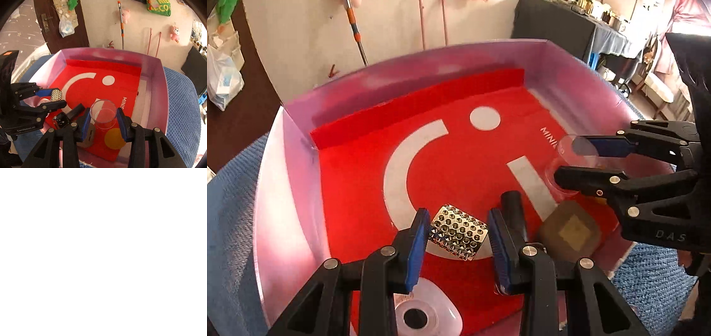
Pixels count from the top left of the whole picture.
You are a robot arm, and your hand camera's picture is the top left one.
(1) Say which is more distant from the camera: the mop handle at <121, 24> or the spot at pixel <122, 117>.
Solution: the mop handle at <121, 24>
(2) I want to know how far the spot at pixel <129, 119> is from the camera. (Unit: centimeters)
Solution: 8.4 cm
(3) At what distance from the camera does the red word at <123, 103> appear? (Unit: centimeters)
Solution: 16.1 cm
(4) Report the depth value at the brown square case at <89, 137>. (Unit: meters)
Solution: 0.115 m
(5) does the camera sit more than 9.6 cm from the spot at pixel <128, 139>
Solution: no
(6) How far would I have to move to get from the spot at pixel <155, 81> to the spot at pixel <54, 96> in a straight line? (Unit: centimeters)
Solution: 22.5 cm
